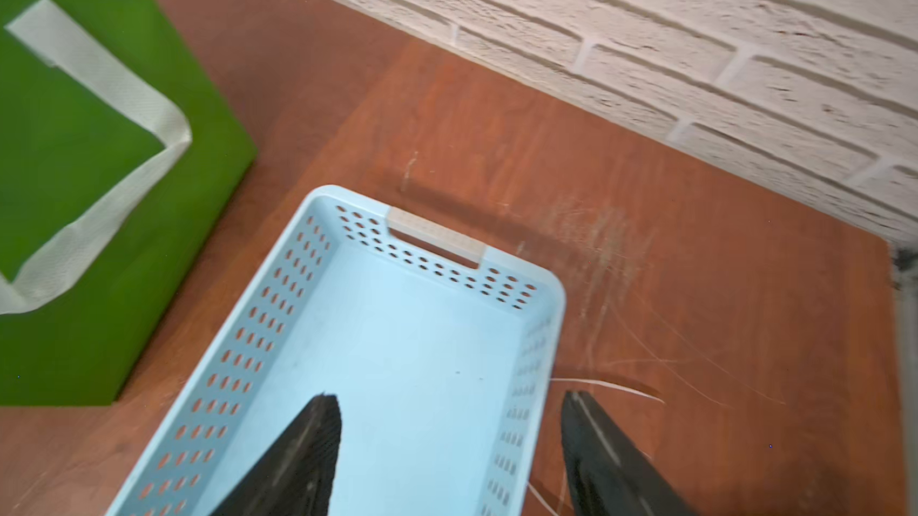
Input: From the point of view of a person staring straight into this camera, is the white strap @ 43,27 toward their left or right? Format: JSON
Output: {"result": "right"}
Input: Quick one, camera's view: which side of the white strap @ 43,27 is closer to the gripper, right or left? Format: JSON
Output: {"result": "right"}
